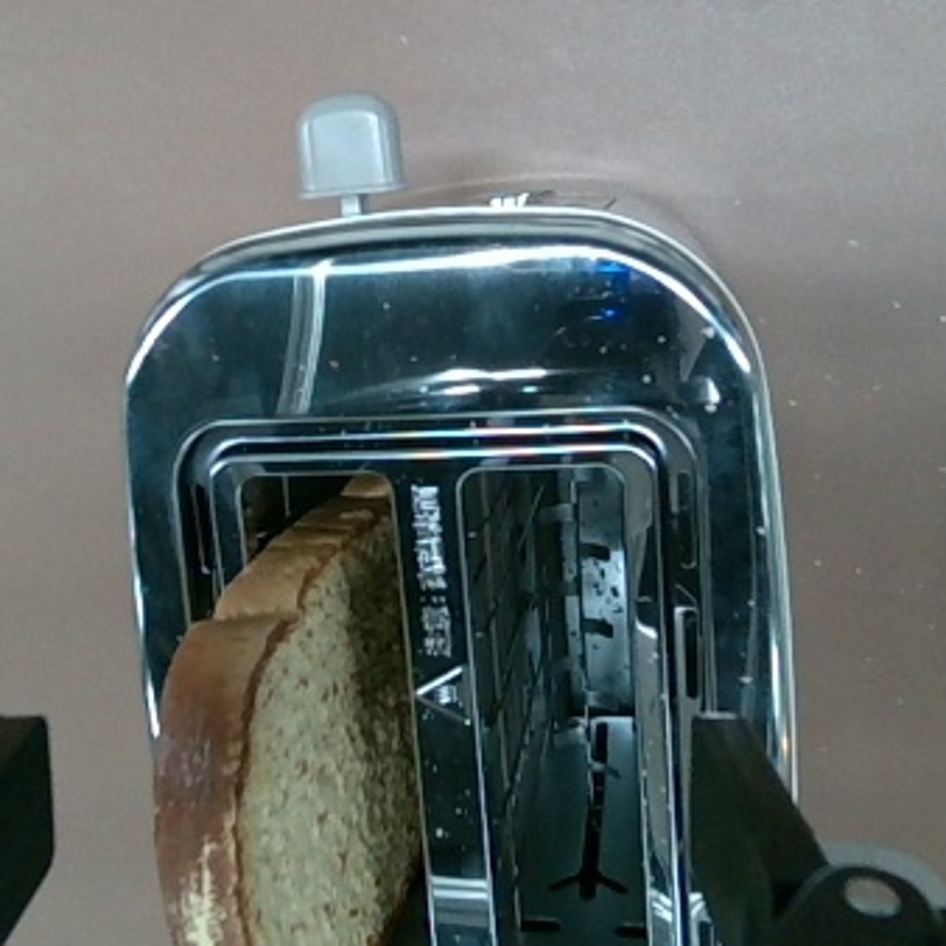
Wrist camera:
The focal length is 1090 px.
The toaster, left of the hand or right of it?
A) right
B) left
A)
Sideways move to line up with the bread slice, please.
A) right by 2.3 cm
B) left by 2.3 cm
B)
Measured only along the gripper's pointing direction, how far away from the fingertips is the toaster?
A) 10.7 cm
B) 7.2 cm
C) 15.8 cm
B)
Estimate how much forward motion is left before the fingertips draw level with the bread slice.
A) 3.0 cm
B) 1.5 cm
C) 6.1 cm
D) 0.7 cm
C)
Along the gripper frame's vertical axis, how far is the bread slice from where the gripper points?
A) down by 4.2 cm
B) up by 4.2 cm
A)
